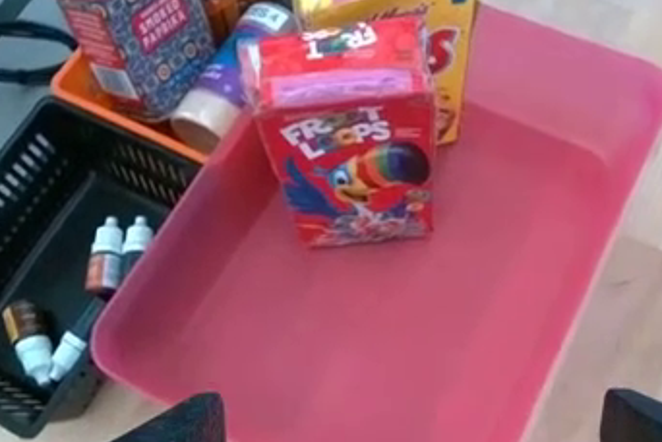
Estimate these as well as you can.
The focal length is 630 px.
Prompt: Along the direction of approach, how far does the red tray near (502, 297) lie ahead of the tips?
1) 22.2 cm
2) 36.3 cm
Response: 1

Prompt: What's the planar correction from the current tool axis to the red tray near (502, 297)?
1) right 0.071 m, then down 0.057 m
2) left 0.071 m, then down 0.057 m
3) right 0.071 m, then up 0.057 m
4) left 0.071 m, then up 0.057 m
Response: 1

